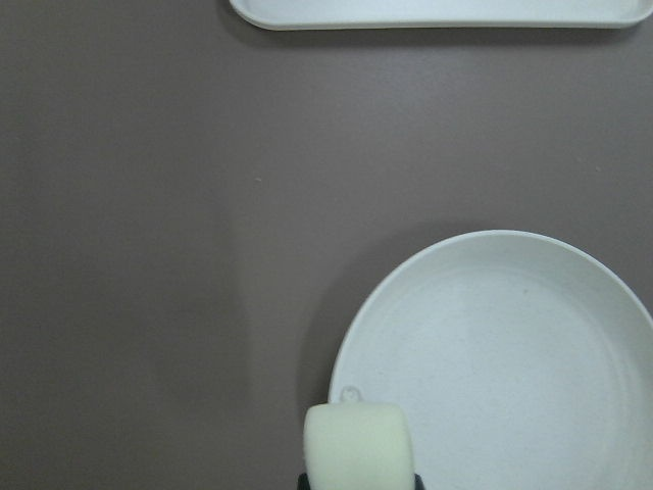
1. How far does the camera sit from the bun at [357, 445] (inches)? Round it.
~5 in
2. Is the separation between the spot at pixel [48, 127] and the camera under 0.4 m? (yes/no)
yes
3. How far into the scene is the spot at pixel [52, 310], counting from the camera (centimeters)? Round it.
~26 cm
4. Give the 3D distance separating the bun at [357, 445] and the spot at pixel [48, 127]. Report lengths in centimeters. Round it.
~26 cm
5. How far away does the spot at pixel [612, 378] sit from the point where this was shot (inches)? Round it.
~11 in
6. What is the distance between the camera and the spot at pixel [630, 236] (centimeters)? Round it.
~31 cm
